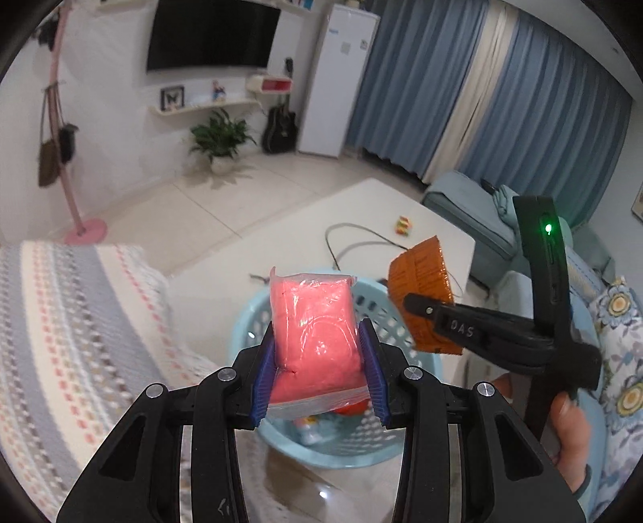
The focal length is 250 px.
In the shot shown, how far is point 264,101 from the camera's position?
185.2 cm

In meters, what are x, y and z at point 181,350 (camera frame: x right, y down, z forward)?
(-0.136, 0.081, 0.201)

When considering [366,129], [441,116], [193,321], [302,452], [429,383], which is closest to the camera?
[429,383]

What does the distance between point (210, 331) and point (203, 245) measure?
84.5 cm

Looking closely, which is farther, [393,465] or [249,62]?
[249,62]

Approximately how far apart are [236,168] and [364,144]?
142.8 centimetres

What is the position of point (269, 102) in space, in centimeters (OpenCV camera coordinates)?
(-48.5, -151.8, 189.4)

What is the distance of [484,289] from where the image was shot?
4.788 feet

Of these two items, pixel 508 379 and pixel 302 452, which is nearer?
pixel 508 379

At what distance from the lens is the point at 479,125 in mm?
1663

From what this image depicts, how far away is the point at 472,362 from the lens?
956 millimetres

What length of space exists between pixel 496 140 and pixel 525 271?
1369mm

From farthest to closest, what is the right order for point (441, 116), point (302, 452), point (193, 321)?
point (441, 116), point (193, 321), point (302, 452)

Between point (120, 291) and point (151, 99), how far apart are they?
5.566ft

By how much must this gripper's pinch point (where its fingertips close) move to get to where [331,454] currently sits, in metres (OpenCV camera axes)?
(0.010, 0.154, 0.065)

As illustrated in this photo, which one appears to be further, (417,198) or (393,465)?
(417,198)

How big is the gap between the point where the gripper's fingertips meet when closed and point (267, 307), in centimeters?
19.6

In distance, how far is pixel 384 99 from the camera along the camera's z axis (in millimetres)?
2075

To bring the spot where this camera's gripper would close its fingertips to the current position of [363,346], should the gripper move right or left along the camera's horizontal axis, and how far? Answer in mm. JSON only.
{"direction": "right", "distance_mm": 19}

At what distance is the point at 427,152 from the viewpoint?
2116mm

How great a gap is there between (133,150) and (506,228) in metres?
2.546

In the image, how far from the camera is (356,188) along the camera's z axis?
115.8 cm

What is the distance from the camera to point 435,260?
0.180m

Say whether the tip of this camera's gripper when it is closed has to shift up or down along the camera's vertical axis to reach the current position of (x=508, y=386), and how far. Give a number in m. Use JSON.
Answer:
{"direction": "down", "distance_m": 0.044}

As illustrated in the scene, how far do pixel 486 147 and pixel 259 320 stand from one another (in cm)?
245.5

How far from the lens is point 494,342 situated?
0.096 metres

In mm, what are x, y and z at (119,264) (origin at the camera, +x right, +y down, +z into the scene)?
(-222, -2, 205)
